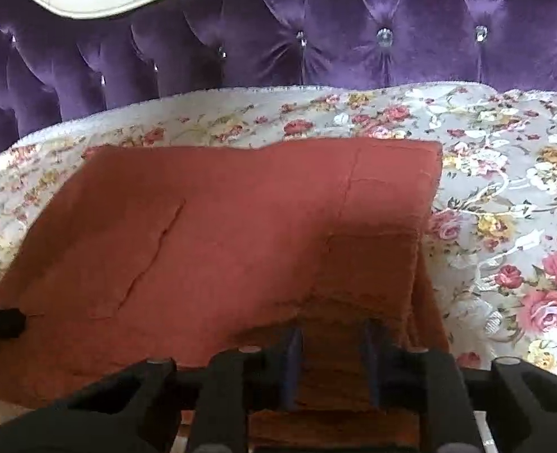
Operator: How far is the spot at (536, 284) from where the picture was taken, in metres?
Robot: Approximately 0.19 m.
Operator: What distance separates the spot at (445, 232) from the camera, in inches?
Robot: 9 in.
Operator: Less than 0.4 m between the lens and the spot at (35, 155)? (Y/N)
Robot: N
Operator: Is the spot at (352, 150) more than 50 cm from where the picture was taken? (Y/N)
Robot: N
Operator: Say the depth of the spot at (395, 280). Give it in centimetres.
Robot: Depth: 16 cm.
